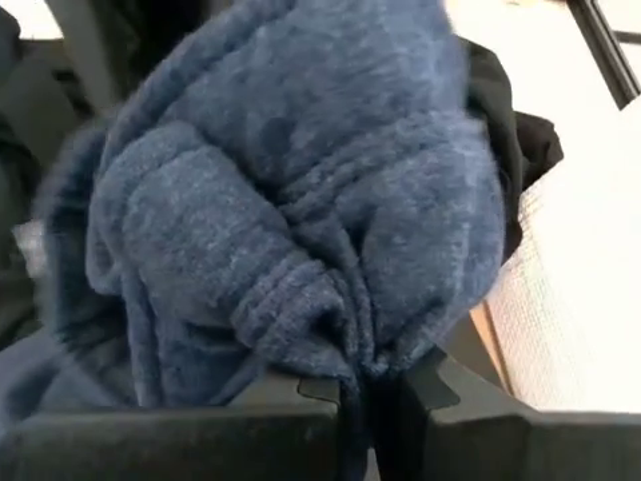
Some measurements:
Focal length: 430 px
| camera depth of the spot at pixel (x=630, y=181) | 22.4 centimetres |
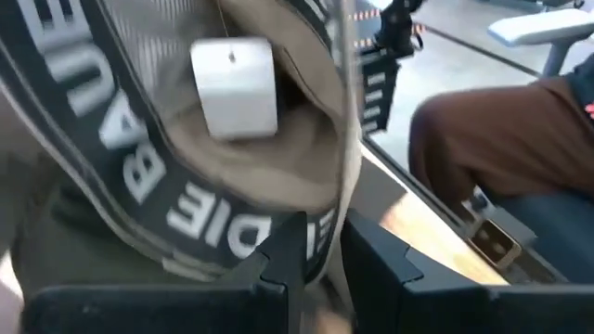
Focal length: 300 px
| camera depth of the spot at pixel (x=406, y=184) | 42.1 centimetres |
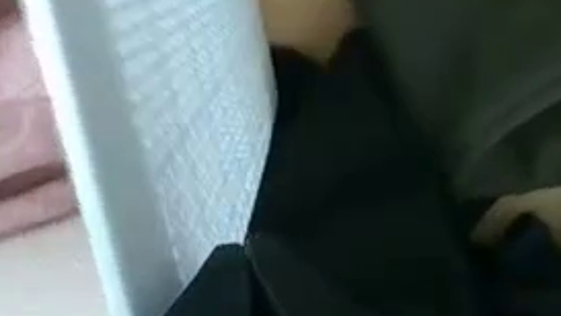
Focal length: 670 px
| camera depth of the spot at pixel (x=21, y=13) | 22.3 centimetres |
